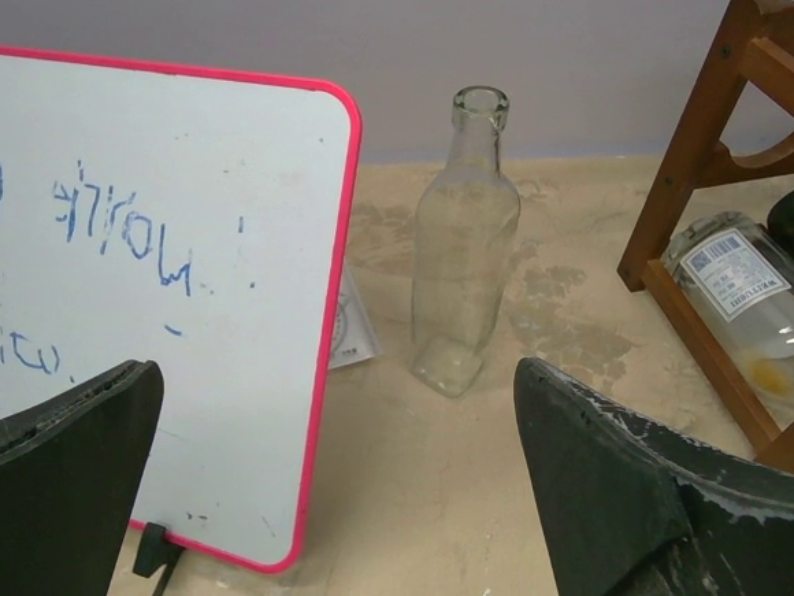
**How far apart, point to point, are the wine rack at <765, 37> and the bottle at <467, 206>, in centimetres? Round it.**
My estimate is 22 centimetres.

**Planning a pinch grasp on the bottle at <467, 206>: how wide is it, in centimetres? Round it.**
My estimate is 6 centimetres.

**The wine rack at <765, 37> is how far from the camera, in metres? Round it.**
It's 0.37 metres away.

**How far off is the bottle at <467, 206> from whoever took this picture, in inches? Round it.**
The depth is 14 inches.

